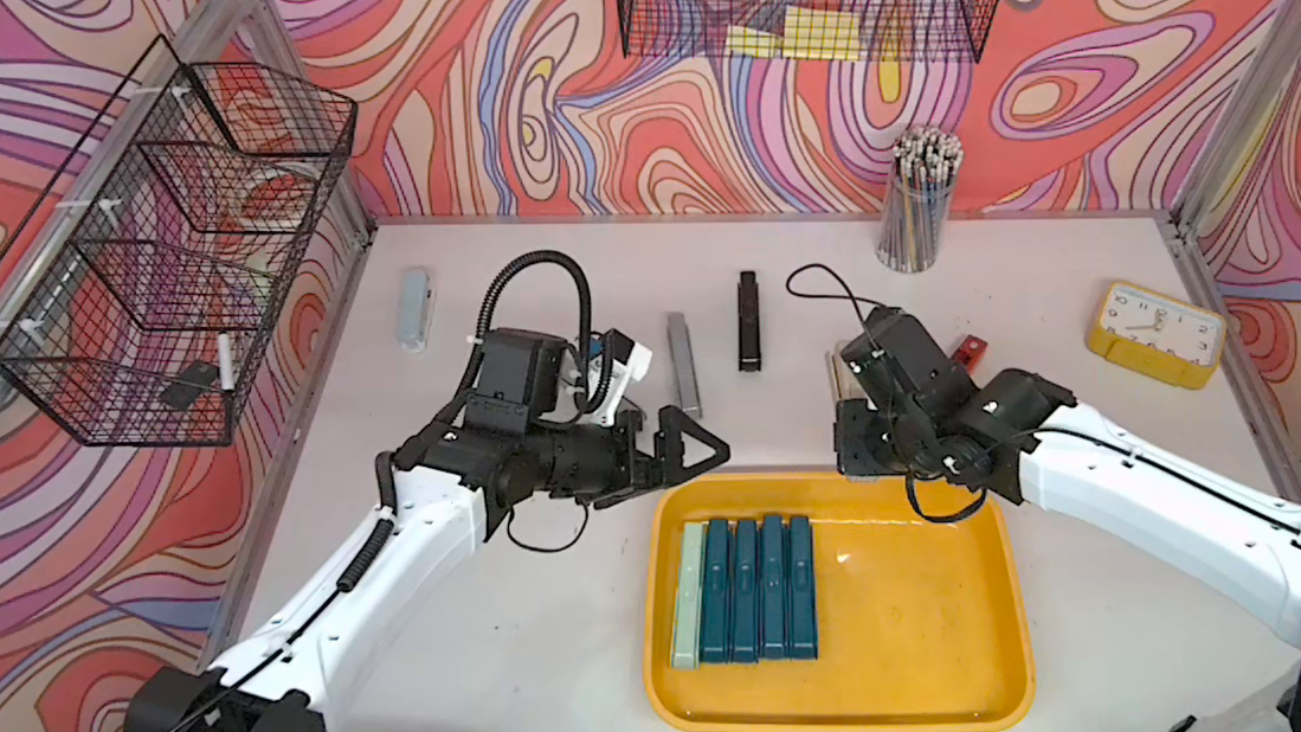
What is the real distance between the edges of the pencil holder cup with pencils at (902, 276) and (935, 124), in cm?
20.8
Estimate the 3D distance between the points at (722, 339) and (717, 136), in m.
0.284
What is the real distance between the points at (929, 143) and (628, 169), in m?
0.415
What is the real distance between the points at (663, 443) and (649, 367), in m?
0.098
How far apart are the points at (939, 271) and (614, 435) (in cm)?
60.5
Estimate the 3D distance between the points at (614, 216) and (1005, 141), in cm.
56.0
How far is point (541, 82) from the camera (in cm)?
110.3
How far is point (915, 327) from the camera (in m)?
0.642
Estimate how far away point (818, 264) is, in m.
0.661
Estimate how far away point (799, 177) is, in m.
1.226
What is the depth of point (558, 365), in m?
0.685
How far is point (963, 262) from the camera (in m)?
1.180
